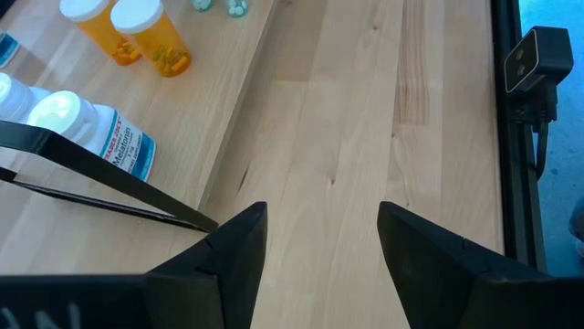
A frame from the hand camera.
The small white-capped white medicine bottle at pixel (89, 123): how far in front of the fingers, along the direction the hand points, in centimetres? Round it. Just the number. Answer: 10
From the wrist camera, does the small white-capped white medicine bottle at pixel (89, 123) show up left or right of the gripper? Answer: left
